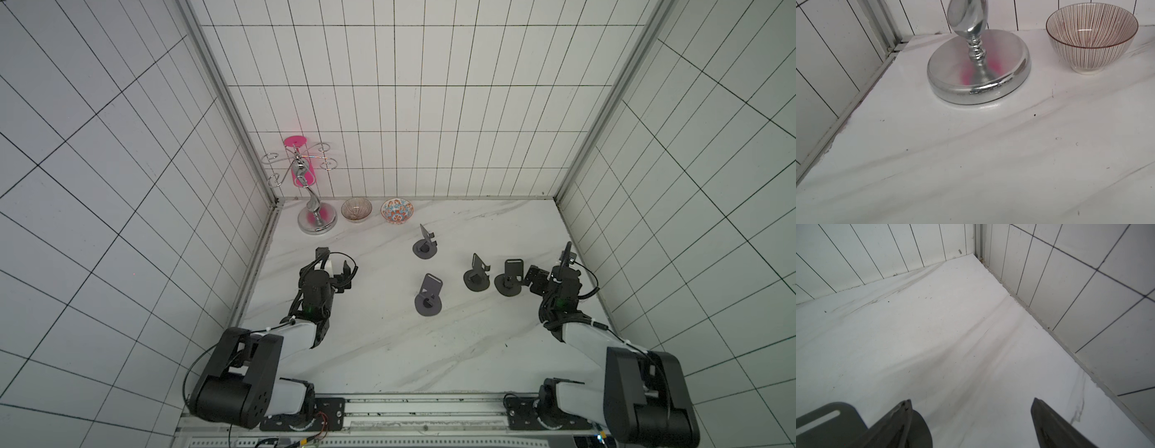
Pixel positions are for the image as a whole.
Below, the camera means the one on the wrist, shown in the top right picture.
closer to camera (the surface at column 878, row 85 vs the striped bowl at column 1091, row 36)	striped bowl at column 1091, row 36
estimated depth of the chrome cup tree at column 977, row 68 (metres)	0.330
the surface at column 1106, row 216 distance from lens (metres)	0.180
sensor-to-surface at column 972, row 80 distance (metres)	0.317
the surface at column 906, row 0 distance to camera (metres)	0.482
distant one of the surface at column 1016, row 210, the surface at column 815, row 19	surface at column 815, row 19
